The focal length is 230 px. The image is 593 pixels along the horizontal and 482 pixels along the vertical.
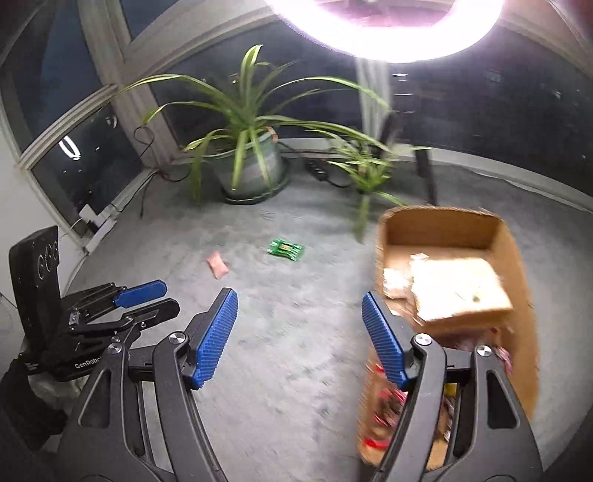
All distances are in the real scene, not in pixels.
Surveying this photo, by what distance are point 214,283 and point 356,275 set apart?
0.20m

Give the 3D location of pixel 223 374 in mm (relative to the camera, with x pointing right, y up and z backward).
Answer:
(-87, -165, -222)

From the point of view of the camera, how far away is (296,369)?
0.703 ft

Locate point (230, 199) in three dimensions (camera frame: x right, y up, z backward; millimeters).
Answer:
(-128, 68, -421)

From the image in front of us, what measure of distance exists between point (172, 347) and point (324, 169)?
1.343 feet

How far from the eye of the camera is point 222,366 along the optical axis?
0.23 meters

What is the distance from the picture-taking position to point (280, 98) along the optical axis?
42.4cm

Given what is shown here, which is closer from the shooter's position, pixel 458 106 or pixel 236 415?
pixel 236 415

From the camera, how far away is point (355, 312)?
24.4 cm

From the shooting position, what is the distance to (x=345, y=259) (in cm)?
29.5

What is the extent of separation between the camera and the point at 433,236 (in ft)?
0.85

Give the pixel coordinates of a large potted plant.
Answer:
(252,166)

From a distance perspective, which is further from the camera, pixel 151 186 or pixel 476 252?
pixel 151 186

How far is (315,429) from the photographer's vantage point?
16.5cm

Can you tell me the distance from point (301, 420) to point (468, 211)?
0.979ft

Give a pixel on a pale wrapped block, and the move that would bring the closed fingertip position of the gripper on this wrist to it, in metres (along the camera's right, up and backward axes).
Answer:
[459,286], offset (0.158, -0.014, -0.049)

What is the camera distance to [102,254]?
0.45 meters

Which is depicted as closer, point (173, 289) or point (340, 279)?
point (340, 279)

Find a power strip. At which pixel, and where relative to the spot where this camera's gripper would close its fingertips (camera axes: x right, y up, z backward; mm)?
(322, 170), offset (47, 158, -291)

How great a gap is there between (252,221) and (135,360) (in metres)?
0.34
